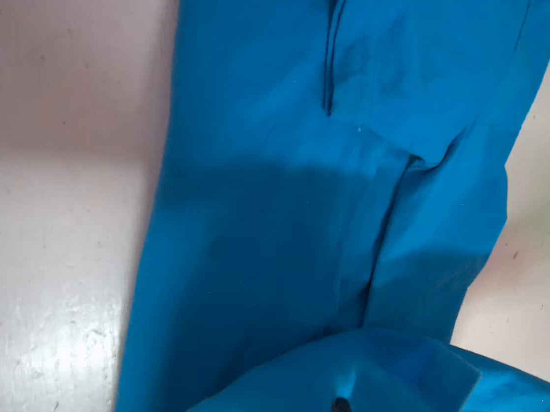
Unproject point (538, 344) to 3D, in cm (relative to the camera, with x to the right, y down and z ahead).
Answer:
(33.7, 16.6, 36.7)

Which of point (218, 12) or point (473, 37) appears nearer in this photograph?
point (218, 12)

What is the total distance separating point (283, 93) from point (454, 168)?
0.377 ft

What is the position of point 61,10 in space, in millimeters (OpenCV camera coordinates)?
(-62, -54, 114)

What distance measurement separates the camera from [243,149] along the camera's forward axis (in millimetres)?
140

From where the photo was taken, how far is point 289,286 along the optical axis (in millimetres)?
165

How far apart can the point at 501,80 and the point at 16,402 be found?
276 millimetres

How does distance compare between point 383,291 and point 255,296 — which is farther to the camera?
point 383,291

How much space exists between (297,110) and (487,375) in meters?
0.162

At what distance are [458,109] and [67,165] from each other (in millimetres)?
176

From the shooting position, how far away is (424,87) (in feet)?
0.503

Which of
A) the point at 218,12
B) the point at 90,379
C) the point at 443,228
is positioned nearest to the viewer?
the point at 218,12

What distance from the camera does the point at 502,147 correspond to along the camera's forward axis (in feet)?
0.702

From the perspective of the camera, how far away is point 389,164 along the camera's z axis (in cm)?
17.6

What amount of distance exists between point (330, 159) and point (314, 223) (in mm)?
30

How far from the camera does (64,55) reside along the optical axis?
0.117 meters

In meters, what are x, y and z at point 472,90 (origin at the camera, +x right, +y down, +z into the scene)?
(0.108, -0.059, 0.170)

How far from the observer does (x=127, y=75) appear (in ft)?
0.408

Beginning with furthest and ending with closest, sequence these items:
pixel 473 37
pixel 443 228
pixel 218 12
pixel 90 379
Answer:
1. pixel 443 228
2. pixel 473 37
3. pixel 90 379
4. pixel 218 12

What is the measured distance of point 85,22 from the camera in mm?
117

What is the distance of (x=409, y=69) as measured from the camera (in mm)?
147

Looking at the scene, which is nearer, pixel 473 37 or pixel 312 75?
pixel 312 75

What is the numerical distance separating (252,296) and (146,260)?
4.9 cm
